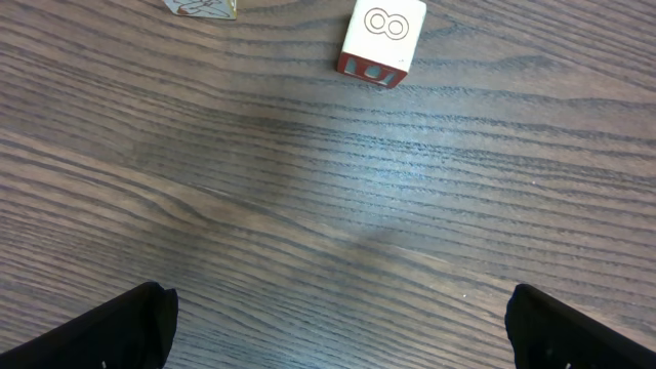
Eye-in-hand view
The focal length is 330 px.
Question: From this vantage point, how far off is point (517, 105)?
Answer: Approximately 17.7 cm.

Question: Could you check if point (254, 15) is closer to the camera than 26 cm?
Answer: Yes.

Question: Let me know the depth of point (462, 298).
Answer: It's roughly 17.8 cm from the lens.

